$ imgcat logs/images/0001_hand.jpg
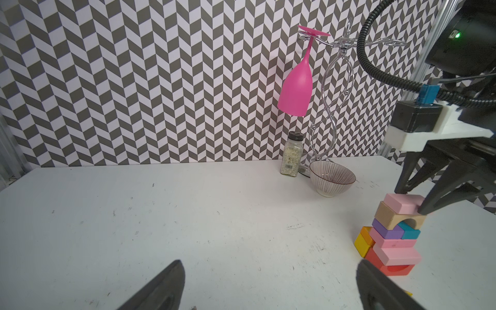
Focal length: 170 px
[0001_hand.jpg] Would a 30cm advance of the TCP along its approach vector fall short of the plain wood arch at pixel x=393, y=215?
No
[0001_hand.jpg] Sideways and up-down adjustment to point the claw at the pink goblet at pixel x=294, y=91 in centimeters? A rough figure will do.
8cm to the right, 6cm up
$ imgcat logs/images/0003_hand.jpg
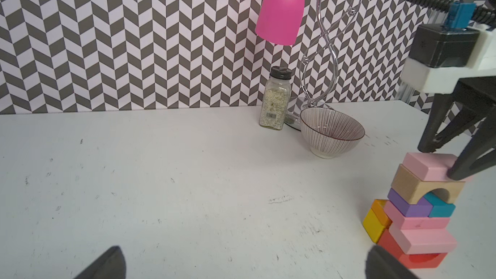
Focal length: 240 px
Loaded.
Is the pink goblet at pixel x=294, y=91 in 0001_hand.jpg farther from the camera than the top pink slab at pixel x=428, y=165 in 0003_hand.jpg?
Yes
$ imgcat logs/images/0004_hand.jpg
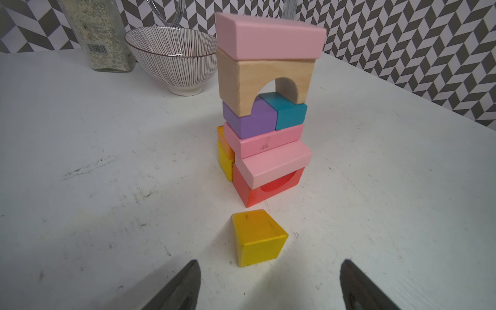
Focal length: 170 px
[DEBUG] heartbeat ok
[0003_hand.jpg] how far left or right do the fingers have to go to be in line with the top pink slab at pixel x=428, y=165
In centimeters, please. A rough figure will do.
19cm to the right
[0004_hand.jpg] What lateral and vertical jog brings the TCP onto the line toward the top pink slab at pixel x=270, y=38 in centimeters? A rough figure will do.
0cm to the right, 11cm up
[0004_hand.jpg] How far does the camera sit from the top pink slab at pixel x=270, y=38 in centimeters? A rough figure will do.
10cm
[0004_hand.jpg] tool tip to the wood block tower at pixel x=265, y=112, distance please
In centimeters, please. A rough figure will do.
9cm
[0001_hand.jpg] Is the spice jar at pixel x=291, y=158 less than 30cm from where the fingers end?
No
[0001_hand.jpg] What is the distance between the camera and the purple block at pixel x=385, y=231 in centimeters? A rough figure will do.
27cm
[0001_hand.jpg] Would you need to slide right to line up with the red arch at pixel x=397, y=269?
Yes
